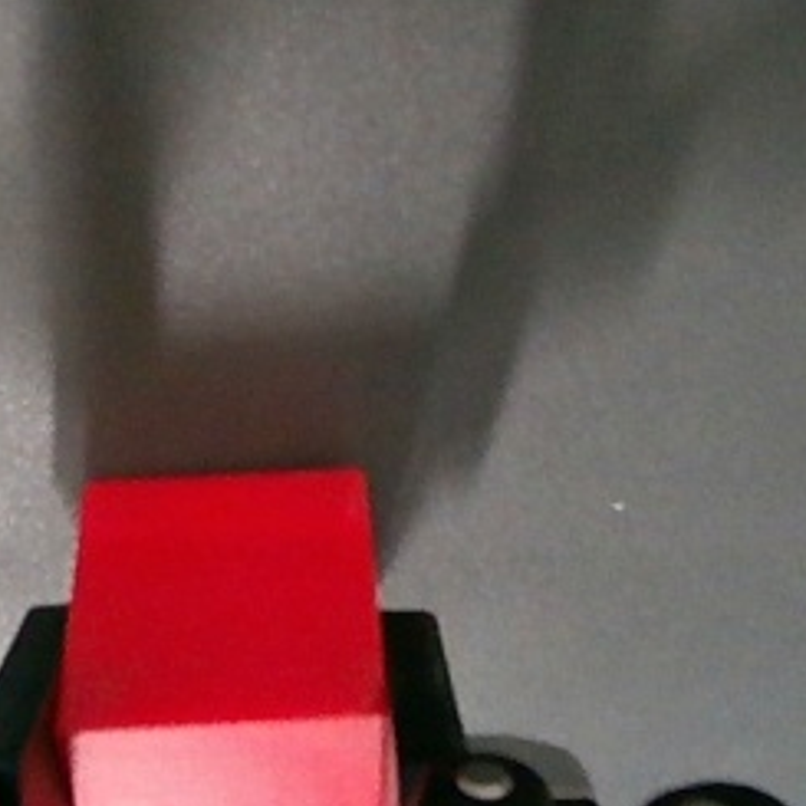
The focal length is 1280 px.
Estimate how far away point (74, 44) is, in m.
0.12
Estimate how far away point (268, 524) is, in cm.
14.8
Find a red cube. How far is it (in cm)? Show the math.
Location: (222, 669)
Endpoints: (60, 689), (382, 671)
Span in pixels = sqrt((382 - 60)^2 + (689 - 671)^2) = 323 px
Actual span: about 3.4 cm
Distance from the camera = focal length * actual span / span in pixels = 1280 * 3.4 / 323 = 13.5 cm
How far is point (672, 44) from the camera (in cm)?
12.6
